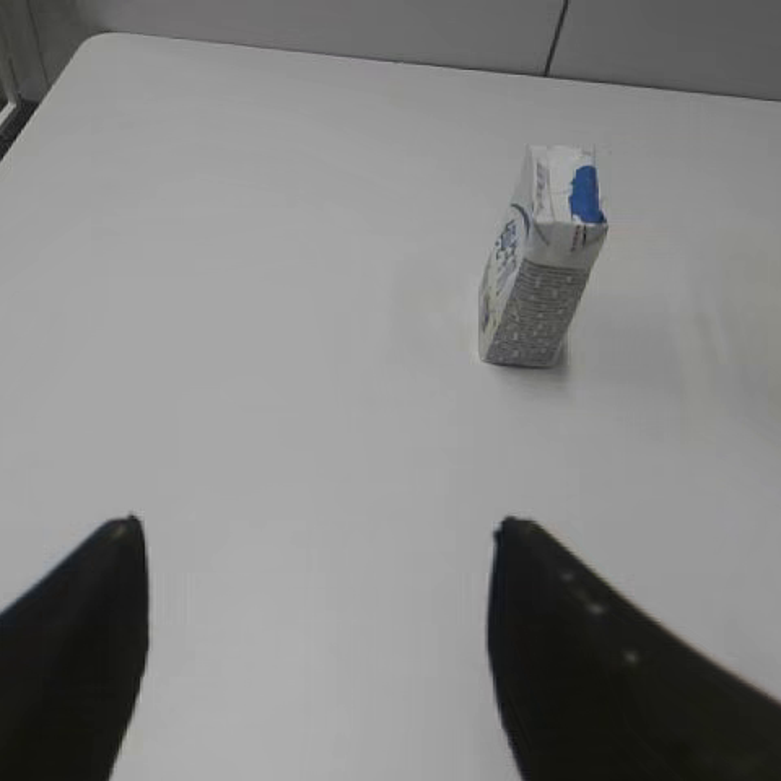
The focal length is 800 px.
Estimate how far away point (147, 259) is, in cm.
49.6
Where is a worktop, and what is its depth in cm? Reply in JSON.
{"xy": [236, 293], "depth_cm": 48.0}
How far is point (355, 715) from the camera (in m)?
0.327
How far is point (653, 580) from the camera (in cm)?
37.2
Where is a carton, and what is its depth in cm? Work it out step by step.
Pixel: (539, 262)
Endpoints: (506, 364), (580, 151)
Size in the image = sqrt((580 - 506)^2 + (364 - 151)^2) = 225 px
Physical size ≈ 11.8 cm
Distance from the camera = focal length * physical size / size in the image = 800 * 11.8 / 225 = 42.0 cm
